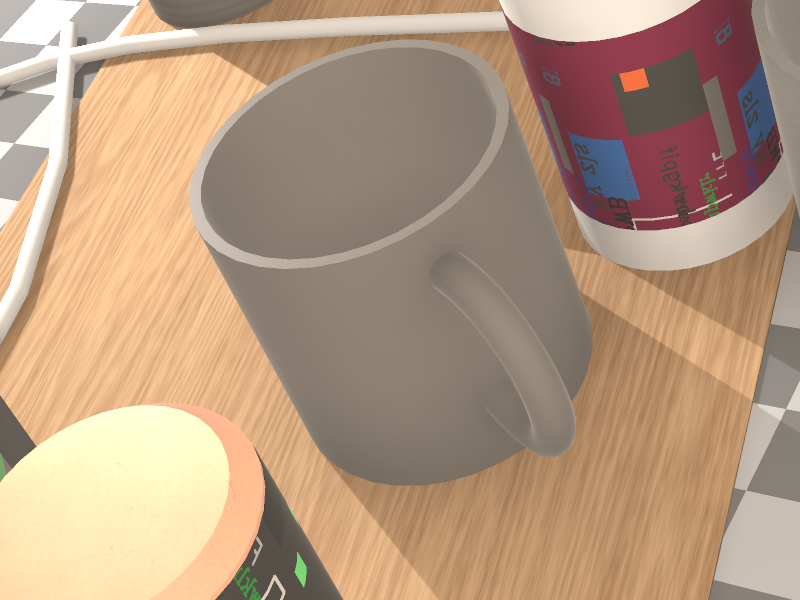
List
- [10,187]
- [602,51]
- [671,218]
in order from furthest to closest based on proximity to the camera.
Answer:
1. [10,187]
2. [671,218]
3. [602,51]

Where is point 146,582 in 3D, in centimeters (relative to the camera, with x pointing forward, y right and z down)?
(27.0, -3.8, 4.2)

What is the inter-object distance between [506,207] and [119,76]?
0.258m

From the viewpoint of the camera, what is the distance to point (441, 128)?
46.4cm

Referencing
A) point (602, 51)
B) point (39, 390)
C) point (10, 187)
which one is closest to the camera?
point (602, 51)

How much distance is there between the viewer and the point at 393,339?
413 mm

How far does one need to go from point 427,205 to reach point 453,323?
3.07 inches

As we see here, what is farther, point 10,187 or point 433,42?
point 10,187

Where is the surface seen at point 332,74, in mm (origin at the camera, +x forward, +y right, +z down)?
(456, -17, -57)

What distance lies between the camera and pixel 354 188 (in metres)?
0.479

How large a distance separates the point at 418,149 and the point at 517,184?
6.2cm

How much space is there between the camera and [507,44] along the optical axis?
1.867 ft

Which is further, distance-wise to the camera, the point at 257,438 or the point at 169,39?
the point at 169,39

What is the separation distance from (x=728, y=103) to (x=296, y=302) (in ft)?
0.393

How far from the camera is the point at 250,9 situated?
631 mm

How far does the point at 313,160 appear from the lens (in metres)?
0.469

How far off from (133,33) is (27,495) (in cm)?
38.0

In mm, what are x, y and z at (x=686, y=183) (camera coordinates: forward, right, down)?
(452, 72, -29)

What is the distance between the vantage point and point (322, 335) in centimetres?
41.5

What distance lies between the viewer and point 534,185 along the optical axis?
428mm

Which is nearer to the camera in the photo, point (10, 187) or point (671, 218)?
point (671, 218)

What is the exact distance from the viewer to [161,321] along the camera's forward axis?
528 millimetres

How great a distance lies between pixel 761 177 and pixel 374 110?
10.1 cm
